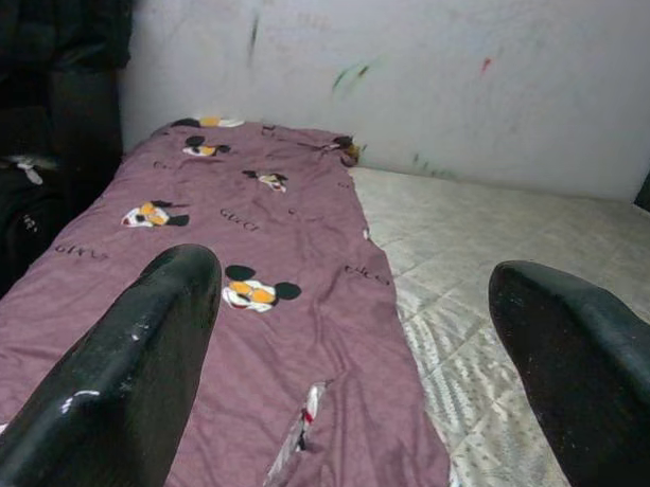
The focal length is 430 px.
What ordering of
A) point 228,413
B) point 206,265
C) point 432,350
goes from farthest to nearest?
1. point 432,350
2. point 228,413
3. point 206,265

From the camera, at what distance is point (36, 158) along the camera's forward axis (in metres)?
1.086

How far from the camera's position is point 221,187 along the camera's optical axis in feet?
3.511

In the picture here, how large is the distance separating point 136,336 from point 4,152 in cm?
127.4

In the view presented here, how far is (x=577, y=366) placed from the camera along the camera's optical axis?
0.231ft

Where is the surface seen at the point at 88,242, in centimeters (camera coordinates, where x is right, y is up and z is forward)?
(-44.6, 0.1, 81.8)

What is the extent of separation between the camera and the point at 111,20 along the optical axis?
100.9 cm

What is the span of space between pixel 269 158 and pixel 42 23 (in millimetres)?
600

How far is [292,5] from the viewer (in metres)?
1.272

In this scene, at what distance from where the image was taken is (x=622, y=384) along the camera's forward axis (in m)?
0.060

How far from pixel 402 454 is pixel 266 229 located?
23.02 inches

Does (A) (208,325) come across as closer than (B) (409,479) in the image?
Yes

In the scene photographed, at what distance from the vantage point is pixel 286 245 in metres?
0.898

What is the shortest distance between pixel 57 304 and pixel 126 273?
11.6cm

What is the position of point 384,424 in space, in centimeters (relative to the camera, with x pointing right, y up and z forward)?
(7.3, -22.4, 53.4)

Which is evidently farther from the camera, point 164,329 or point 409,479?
point 409,479

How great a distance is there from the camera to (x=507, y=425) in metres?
0.596

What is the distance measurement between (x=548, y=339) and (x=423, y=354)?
65.1 centimetres

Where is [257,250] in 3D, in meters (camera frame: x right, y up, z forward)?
(-0.136, -0.014, 0.868)

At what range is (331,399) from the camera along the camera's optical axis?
1.609ft

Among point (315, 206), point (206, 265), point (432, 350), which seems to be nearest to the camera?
point (206, 265)

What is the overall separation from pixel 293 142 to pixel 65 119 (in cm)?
61.8
